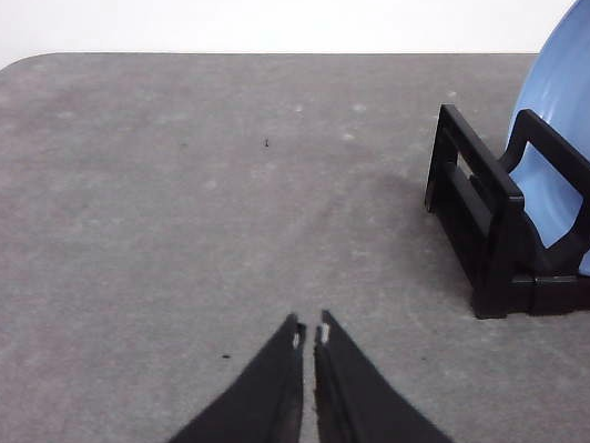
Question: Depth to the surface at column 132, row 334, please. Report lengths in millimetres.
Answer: ~294 mm

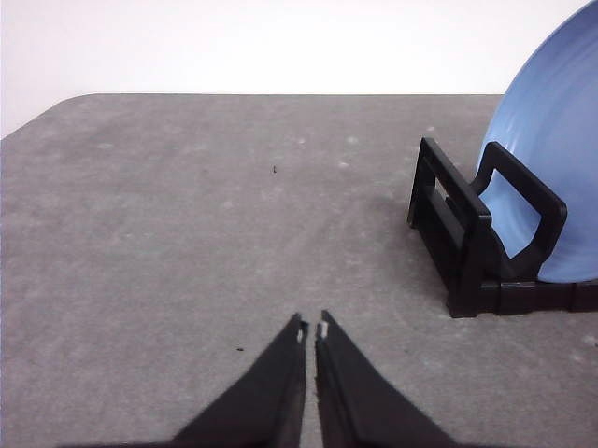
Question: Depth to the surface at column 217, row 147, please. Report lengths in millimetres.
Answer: ~552 mm

